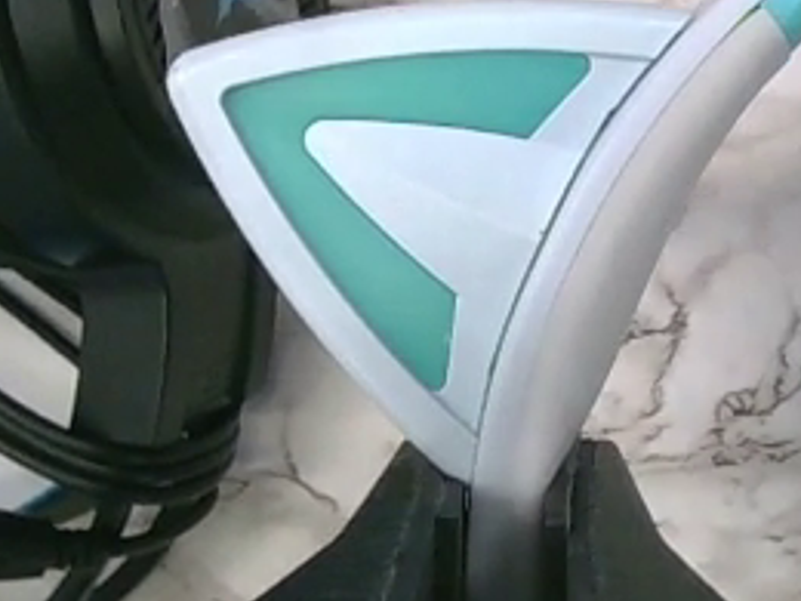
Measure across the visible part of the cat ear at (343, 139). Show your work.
Physical span ≈ 4.1 cm
Edge pixels: (179, 61), (544, 234)
Span in pixels = sqrt((544 - 179)^2 + (234 - 61)^2) = 404 px
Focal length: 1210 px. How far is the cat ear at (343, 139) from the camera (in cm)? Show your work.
Depth = focal length * physical span / span in pixels = 1210 * 4.1 / 404 = 12.3 cm
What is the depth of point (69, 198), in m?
0.19
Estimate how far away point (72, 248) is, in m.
0.21
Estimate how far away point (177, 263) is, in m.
0.22
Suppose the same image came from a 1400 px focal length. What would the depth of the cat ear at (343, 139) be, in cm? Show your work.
Depth = focal length * physical span / span in pixels = 1400 * 4.1 / 404 = 14.2 cm
